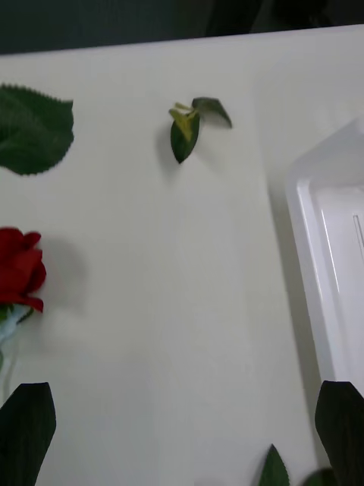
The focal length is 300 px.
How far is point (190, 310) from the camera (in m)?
0.30
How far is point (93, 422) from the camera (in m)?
0.28
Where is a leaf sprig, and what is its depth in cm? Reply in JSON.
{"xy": [185, 129], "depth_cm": 30.7}
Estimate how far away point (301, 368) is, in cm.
29.2
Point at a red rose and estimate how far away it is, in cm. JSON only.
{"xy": [22, 269], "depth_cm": 26.3}
